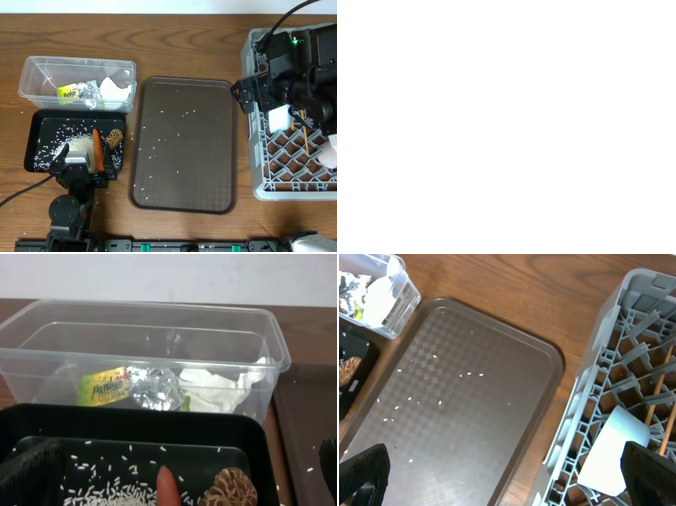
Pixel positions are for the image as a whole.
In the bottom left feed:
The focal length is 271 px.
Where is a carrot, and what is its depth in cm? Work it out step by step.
Position in the image: (167, 488)
Edges: (156, 486), (176, 485)
Size in pixels = √((176 - 156)² + (486 - 485)²) = 20 px
Real size ≈ 1.7 cm
Distance = focal length × real size / size in pixels = 271 × 1.7 / 20 = 23.0 cm
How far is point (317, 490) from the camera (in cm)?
24.9
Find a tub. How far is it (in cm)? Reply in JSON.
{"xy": [134, 349], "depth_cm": 39.8}
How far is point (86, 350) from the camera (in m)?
0.404
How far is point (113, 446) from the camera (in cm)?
28.6
